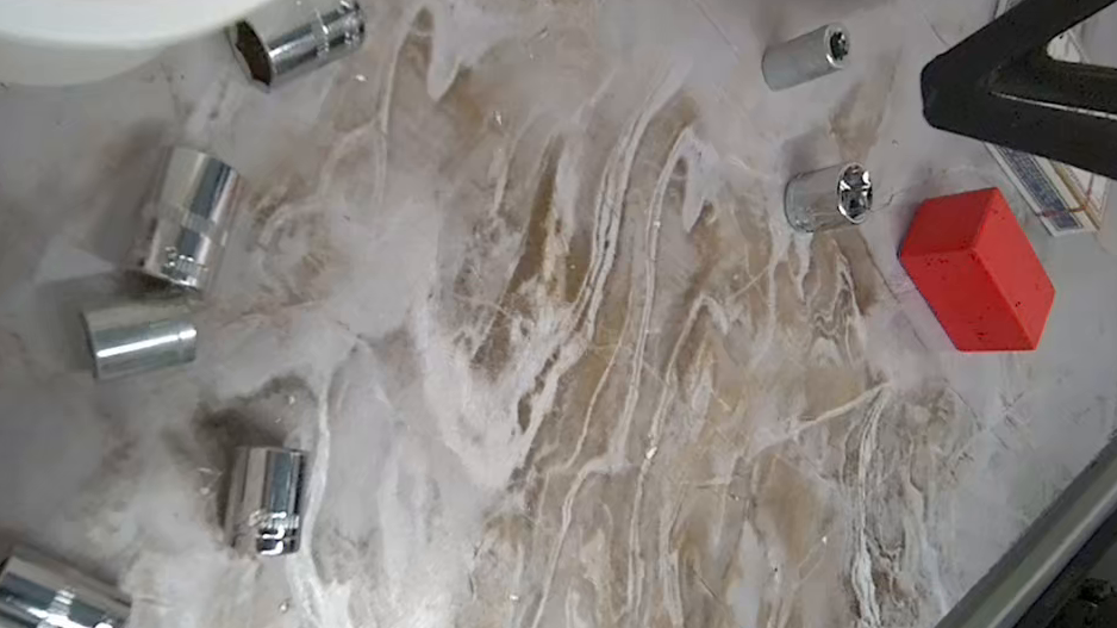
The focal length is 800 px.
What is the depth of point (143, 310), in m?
0.157
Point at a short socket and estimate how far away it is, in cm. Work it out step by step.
Location: (192, 212)
Edge pixels: (167, 282), (211, 154)
Span in pixels = √((211 - 167)² + (282 - 154)²) = 135 px
Actual span ≈ 2.6 cm
Depth = focal length × actual span / span in pixels = 800 × 2.6 / 135 = 15.4 cm
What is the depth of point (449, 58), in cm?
20.8
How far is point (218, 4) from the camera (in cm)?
11.1
